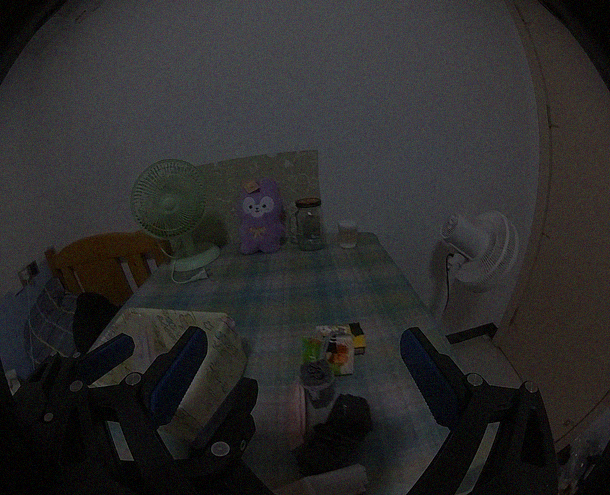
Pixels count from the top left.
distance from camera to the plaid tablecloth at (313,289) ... 50 centimetres
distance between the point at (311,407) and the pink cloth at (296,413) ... 5 centimetres
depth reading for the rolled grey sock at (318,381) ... 24 centimetres
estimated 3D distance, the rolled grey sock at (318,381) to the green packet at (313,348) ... 7 centimetres
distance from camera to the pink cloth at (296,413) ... 22 centimetres
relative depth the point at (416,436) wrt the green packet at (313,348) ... -11 centimetres
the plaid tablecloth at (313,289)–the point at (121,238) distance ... 79 centimetres
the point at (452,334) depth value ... 108 centimetres
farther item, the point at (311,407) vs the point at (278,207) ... the point at (278,207)
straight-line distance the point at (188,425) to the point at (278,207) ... 61 centimetres
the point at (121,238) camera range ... 72 centimetres
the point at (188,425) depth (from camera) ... 17 centimetres
